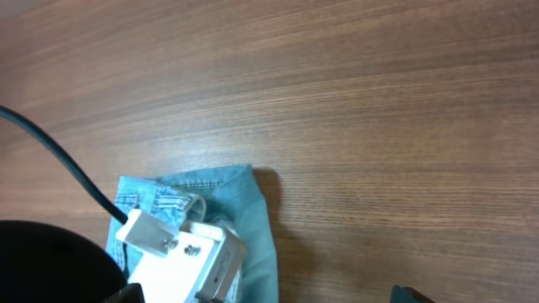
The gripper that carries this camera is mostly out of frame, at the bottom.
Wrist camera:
Prompt: How much left-right adjustment before the fingers are lined up with the denim?
(a) right by 66 mm (b) left by 66 mm
Response: b

Prompt: Camera distance of the denim?
(a) 349 mm (b) 623 mm
Response: a

